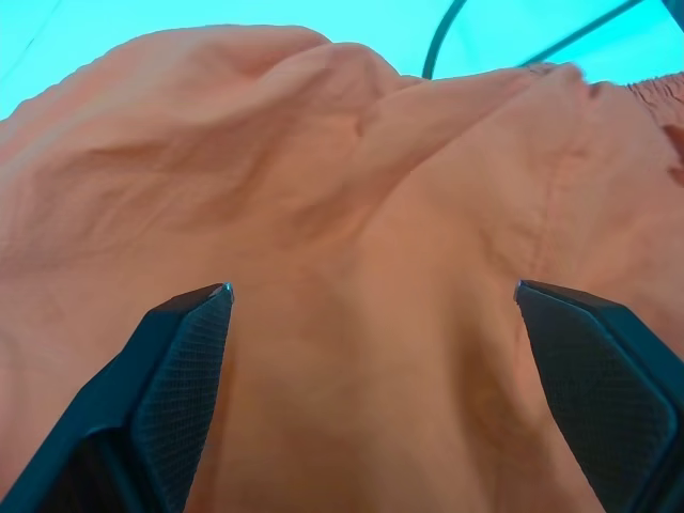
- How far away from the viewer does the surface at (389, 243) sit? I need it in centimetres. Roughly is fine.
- 13 centimetres
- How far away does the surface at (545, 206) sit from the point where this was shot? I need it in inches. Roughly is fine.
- 5 inches
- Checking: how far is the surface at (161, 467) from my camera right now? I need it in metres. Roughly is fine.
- 0.06 metres
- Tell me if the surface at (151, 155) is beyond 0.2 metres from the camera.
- no
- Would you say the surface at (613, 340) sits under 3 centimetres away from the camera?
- no
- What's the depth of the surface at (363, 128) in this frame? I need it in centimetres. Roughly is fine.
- 15 centimetres
